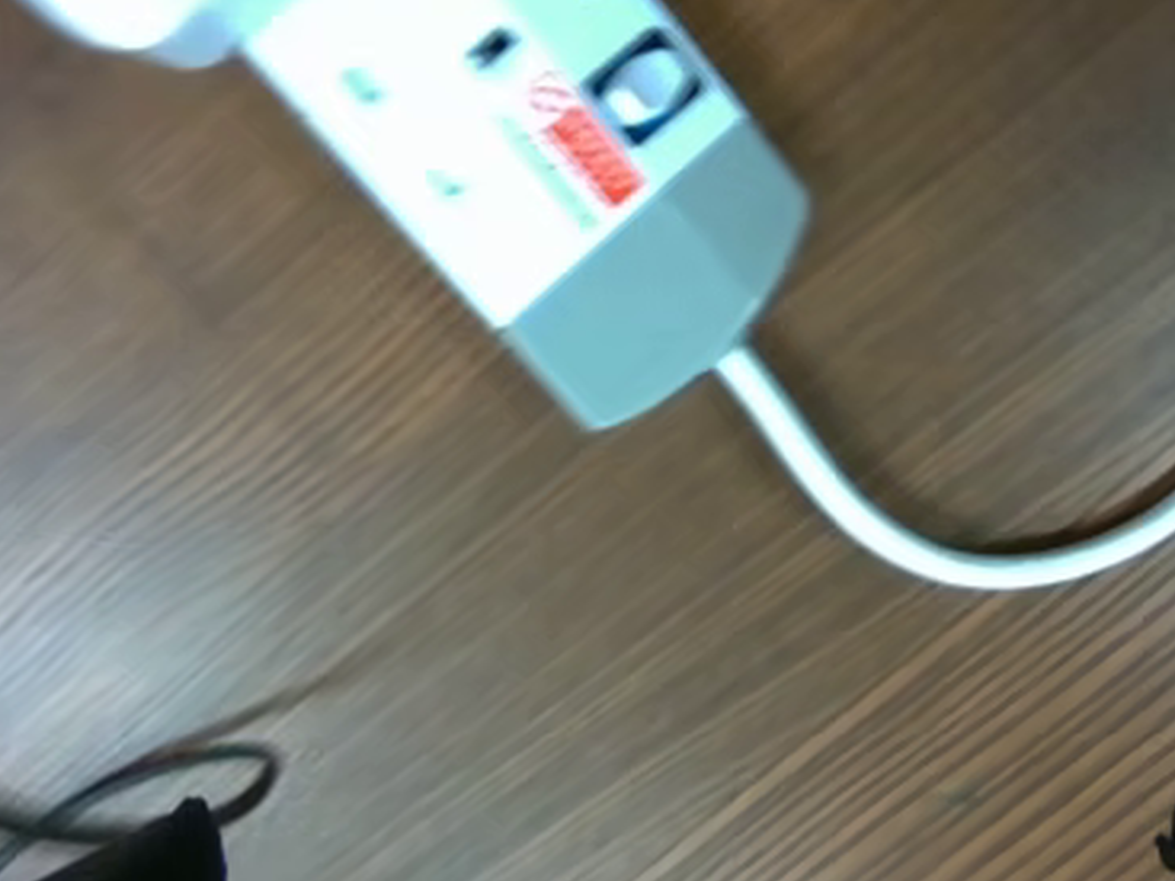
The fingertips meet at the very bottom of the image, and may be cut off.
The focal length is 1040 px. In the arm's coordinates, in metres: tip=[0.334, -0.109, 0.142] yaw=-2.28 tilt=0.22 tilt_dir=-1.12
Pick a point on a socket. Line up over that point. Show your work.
Socket: at (510, 136)
Where the gripper would land: (667, 489)
Offset right in the image ≈ -0.031 m
Offset up in the image ≈ 0.076 m
Image right, in the arm's axes = (cos(yaw), sin(yaw)) = (cos(-2.28), sin(-2.28)) = (-0.651, -0.759)
Image up, in the arm's axes = (-sin(yaw), cos(yaw)) = (0.759, -0.651)
Move = offset right × image right + offset up × image up = -0.031 × (-0.651, -0.759) + 0.076 × (0.759, -0.651) = (0.078, -0.026) m
Goal = tip + move = (0.334, -0.109) + (0.078, -0.026) = (0.412, -0.135) m
Distance to move = √(0.078² + (-0.026)²) = 0.082 m
Lined up to begin with (within 0.02 m)? 0.082 ≥ 0.02, so no
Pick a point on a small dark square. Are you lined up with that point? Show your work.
Small dark square: at (641, 75)
Where the gripper would land: (667, 489)
Offset right in the image ≈ -0.005 m
Offset up in the image ≈ 0.088 m
Image right, in the arm's axes = (cos(yaw), sin(yaw)) = (cos(-2.28), sin(-2.28)) = (-0.651, -0.759)
Image up, in the arm's axes = (-sin(yaw), cos(yaw)) = (0.759, -0.651)
Move = offset right × image right + offset up × image up = -0.005 × (-0.651, -0.759) + 0.088 × (0.759, -0.651) = (0.070, -0.053) m
Goal = tip + move = (0.334, -0.109) + (0.070, -0.053) = (0.404, -0.162) m
Distance to move = √(0.070² + (-0.053)²) = 0.088 m
Lined up (within 0.02 m)? 0.088 ≥ 0.02, so no
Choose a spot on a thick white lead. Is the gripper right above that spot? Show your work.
Thick white lead: at (1096, 555)
Where the gripper would land: (667, 489)
Offset right in the image ≈ 0.104 m
Offset up in the image ≈ -0.017 m
Image right, in the arm's axes = (cos(yaw), sin(yaw)) = (cos(-2.28), sin(-2.28)) = (-0.651, -0.759)
Image up, in the arm's axes = (-sin(yaw), cos(yaw)) = (0.759, -0.651)
Move = offset right × image right + offset up × image up = 0.104 × (-0.651, -0.759) + (-0.017) × (0.759, -0.651) = (-0.081, -0.068) m
Goal = tip + move = (0.334, -0.109) + (-0.081, -0.068) = (0.253, -0.177) m
Distance to move = √((-0.081)² + (-0.068)²) = 0.106 m
Lined up (within 0.02 m)? 0.106 ≥ 0.02, so no
